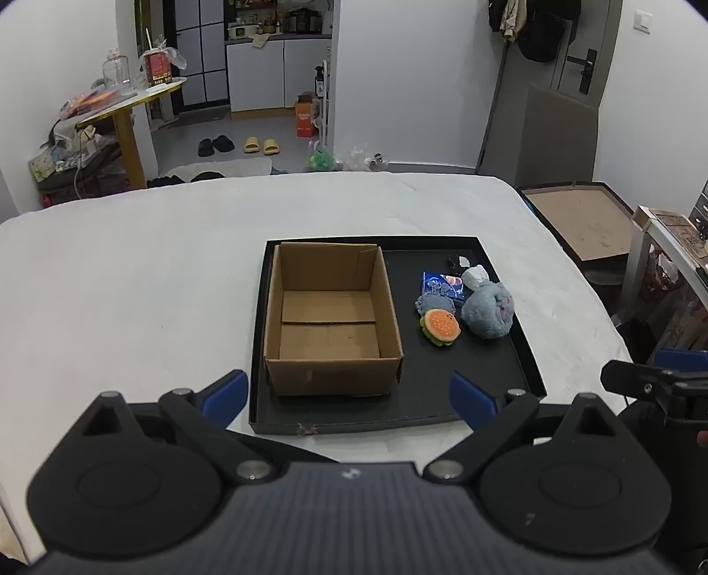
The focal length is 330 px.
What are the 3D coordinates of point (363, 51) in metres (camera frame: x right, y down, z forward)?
(0.070, -1.210, 1.306)

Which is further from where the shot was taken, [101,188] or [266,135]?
[266,135]

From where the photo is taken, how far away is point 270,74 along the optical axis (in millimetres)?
2264

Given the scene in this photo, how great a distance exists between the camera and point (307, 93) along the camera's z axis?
2.176m

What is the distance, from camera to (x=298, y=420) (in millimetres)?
391

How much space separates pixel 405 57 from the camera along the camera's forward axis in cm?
134.4

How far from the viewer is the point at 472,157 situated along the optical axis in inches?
72.51

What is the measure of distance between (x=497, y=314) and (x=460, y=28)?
163.5 centimetres

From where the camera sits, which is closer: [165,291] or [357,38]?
[165,291]

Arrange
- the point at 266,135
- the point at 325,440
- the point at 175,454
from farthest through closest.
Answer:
the point at 266,135 > the point at 325,440 > the point at 175,454

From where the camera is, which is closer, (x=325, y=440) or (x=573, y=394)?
(x=325, y=440)

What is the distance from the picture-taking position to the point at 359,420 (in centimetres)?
39.7

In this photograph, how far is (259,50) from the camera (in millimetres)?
2076

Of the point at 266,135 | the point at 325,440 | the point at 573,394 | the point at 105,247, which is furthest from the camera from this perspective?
the point at 266,135

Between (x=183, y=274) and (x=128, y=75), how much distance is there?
1108 millimetres

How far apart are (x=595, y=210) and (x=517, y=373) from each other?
74.5 cm

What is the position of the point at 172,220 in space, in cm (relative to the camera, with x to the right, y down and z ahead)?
(-42.0, -17.7, 68.8)

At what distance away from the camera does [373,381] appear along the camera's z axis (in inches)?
14.85

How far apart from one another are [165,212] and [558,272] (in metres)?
0.935

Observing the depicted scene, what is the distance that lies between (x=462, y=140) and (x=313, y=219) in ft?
4.918

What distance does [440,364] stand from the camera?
462 mm

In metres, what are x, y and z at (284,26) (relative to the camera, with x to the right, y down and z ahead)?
(-0.572, -2.371, 2.145)

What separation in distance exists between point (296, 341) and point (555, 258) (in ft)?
1.973
